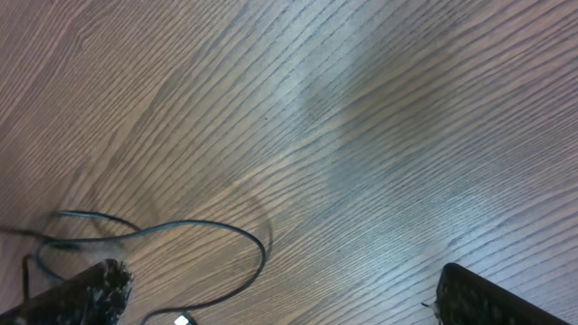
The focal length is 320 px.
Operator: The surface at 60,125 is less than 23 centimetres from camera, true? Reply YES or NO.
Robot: NO
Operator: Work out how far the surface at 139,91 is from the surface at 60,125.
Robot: 11.3 centimetres
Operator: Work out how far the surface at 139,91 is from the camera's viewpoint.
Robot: 31.1 centimetres
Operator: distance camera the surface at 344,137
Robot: 28.6 centimetres
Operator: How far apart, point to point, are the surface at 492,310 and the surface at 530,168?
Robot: 24.9 centimetres
